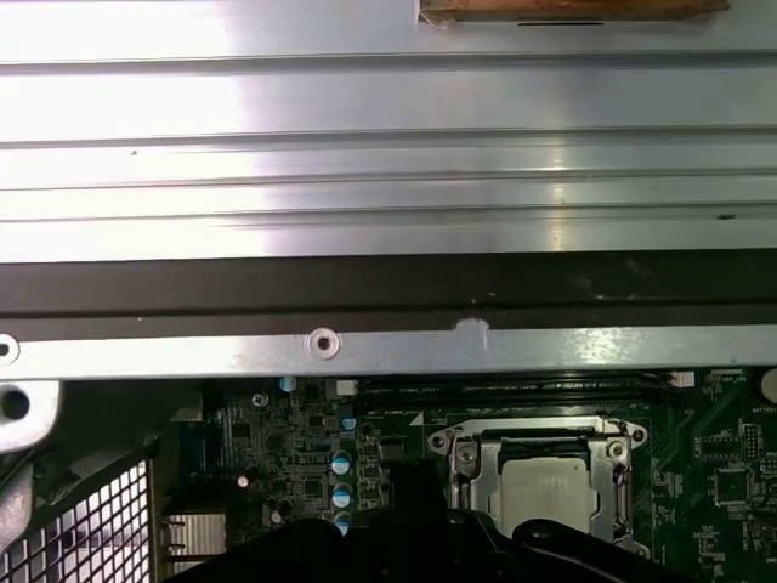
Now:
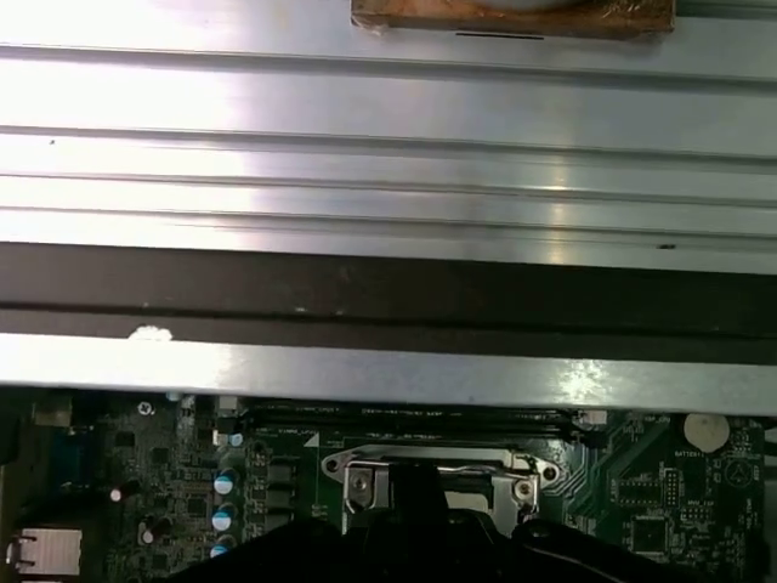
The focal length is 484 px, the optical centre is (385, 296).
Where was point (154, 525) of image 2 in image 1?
[278, 507]
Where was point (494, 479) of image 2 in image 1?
[590, 443]
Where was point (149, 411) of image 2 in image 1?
[263, 402]
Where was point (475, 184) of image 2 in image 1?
[544, 168]
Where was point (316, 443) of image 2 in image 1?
[420, 422]
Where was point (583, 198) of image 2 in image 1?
[645, 176]
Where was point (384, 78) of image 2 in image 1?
[452, 71]
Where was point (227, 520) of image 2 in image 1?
[346, 498]
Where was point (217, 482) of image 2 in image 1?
[335, 464]
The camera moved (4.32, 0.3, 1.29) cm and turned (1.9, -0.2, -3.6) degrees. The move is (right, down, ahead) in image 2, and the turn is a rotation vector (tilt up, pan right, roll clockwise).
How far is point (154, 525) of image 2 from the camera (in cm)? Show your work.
Same point in image 1: (278, 507)
Lens distortion: small
With the camera's turn undone = (278, 507) rotated by (-1.9, 0.2, 3.6) degrees = (264, 519)
Disparity in x = 264 - 154 = 110 px
Pixels from centre = 264 - 385 = -121 px
Depth = (focal length · move right - pixels from centre · move ahead) / disparity = (484 · 4.32 - (-121) · 1.29) / 110 = (2090.88 - (-156.09)) / 110 = 2246.97 / 110 = 20.4 cm
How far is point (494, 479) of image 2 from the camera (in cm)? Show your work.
Same point in image 1: (590, 443)
Lens distortion: small
With the camera's turn undone = (590, 443) rotated by (-1.9, 0.2, 3.6) degrees = (584, 474)
Disparity in x = 584 - 494 = 90 px
Pixels from centre = 584 - 385 = 199 px
Depth = (focal length · move right - pixels from centre · move ahead) / disparity = (484 · 4.32 - 199 · 1.29) / 90 = (2090.88 - 256.71) / 90 = 1834.17 / 90 = 20.4 cm
